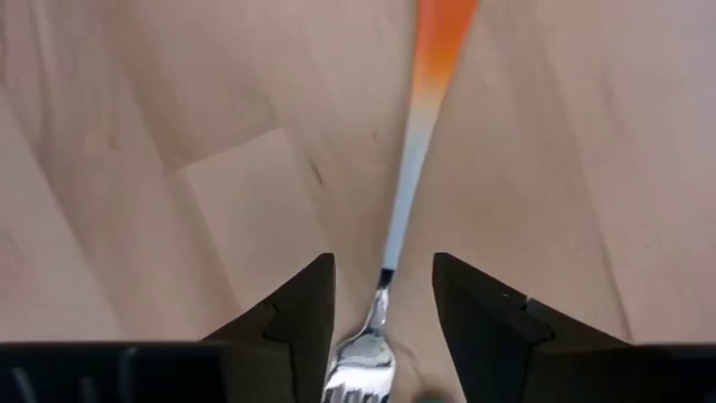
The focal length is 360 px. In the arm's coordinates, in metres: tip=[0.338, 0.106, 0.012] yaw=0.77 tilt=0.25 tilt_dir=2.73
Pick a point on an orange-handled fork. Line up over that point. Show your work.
Orange-handled fork: at (416, 157)
Going straight down, the gripper lands at: (390, 247)
Error right in the image ≈ 0.008 m
Error up in the image ≈ 0.033 m
Image right, in the arm's axes = (cos(yaw), sin(yaw)) = (cos(0.77), sin(0.77)) = (0.718, 0.696)
Image up, in the arm's axes = (-sin(yaw), cos(yaw)) = (-0.696, 0.718)
Move = error right × image right + error up × image up = 0.008 × (0.718, 0.696) + 0.033 × (-0.696, 0.718) = (-0.017, 0.029) m
New position = tip + move = (0.338, 0.106) + (-0.017, 0.029) = (0.321, 0.135) m
Length of the move = √((-0.017)² + 0.029²) = 0.034 m
Lined up before moving (within 0.02 m)? 0.034 ≥ 0.02, so no
